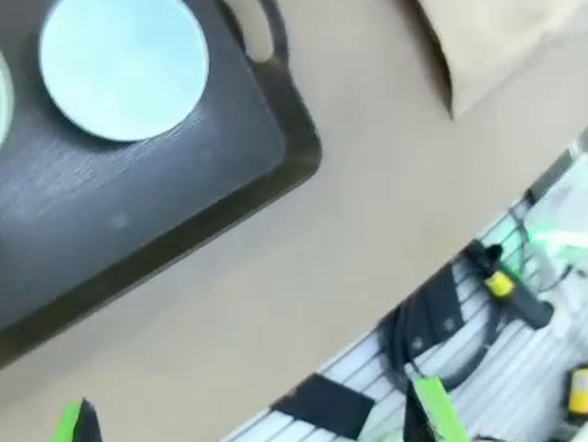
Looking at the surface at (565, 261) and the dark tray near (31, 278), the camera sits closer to the dark tray near (31, 278).
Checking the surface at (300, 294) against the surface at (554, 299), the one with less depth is the surface at (300, 294).
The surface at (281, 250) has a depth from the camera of 18.8in.
